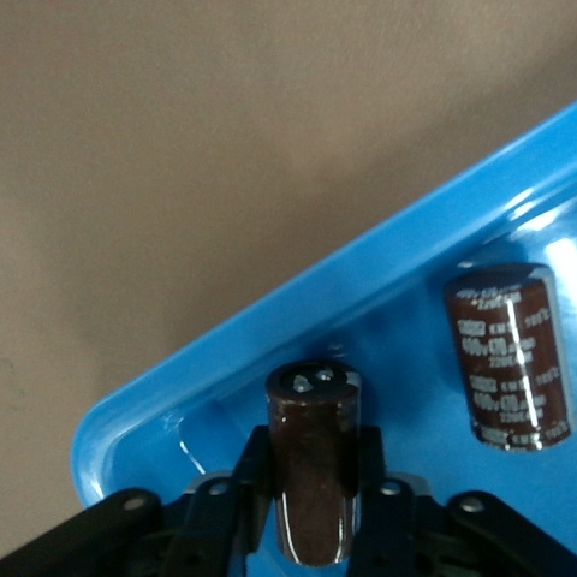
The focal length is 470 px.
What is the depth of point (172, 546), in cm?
8.9
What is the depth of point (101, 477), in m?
0.15
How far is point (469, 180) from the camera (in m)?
0.11
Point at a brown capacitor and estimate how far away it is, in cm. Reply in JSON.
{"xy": [503, 311], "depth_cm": 11.8}
